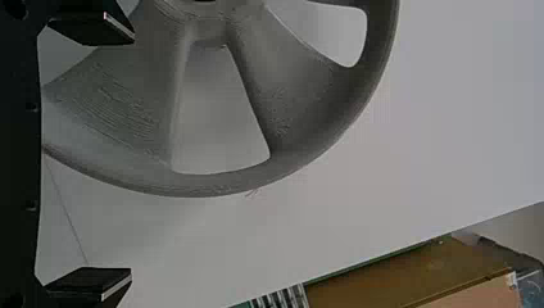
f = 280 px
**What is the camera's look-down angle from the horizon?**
81°

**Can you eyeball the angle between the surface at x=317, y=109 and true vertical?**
70°

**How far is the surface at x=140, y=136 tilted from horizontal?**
19°

